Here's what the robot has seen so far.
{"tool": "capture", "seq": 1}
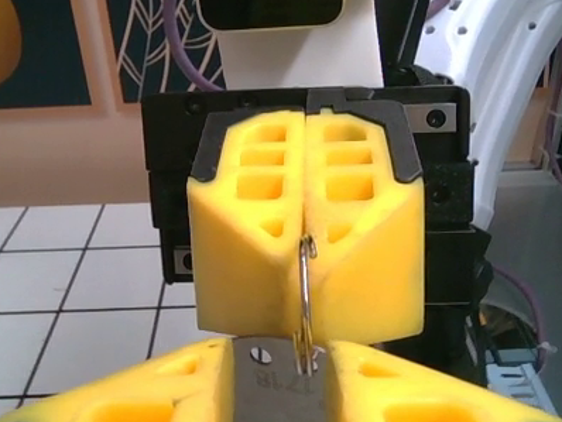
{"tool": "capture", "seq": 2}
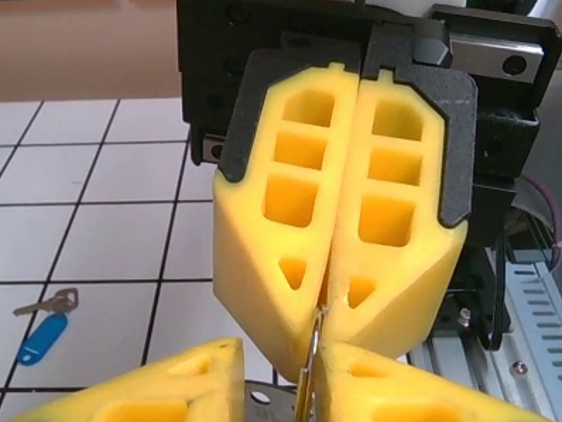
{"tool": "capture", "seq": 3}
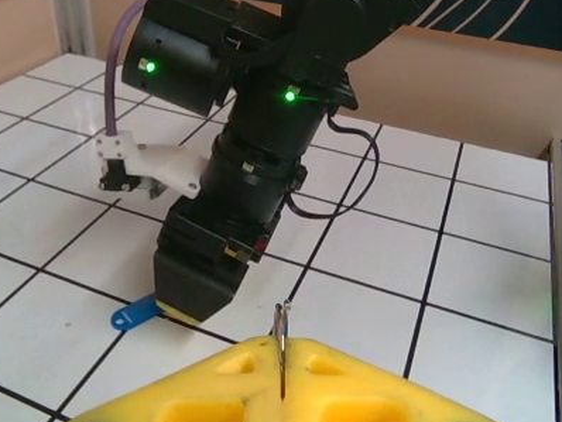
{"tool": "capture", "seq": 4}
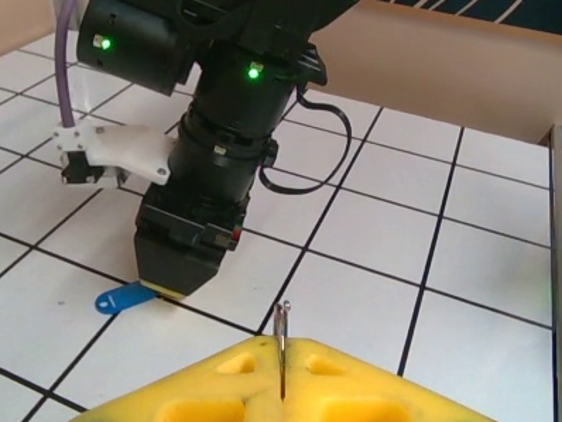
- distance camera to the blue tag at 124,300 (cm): 41.3
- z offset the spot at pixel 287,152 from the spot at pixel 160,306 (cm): 17.8
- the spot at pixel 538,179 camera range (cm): 59.5
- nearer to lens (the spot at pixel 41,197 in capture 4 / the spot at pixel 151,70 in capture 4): spot at pixel 151,70 in capture 4
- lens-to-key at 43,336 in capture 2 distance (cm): 45.0
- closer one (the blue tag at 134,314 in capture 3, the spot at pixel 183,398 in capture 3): spot at pixel 183,398 in capture 3
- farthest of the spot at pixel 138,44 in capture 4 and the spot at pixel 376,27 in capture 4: spot at pixel 376,27 in capture 4
